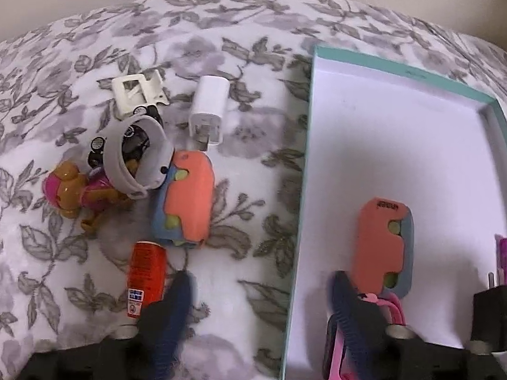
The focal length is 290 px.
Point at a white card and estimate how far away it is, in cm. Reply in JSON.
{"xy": [136, 92], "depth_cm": 23.4}
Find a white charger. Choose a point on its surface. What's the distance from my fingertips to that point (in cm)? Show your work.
Where the fingertips would meet: pixel (258, 277), depth: about 13.1 cm
White charger: pixel (209, 111), depth: about 20.4 cm
Forward = object depth - fingertip depth = 20.4 - 13.1 = 7.3 cm
Right of the fingertips: about -3.6 cm
Down from the fingertips: about -10.2 cm
Distance = sqrt(forward^2 + right^2 + down^2) = sqrt(7.3^2 + (-3.6)^2 + (-10.2)^2) = 13.0 cm
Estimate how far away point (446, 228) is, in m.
0.20
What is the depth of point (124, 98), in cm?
22.5
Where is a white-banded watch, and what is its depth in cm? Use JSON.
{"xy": [136, 158], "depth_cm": 21.6}
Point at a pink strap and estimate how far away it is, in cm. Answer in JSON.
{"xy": [338, 369], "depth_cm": 14.6}
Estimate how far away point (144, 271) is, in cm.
17.5
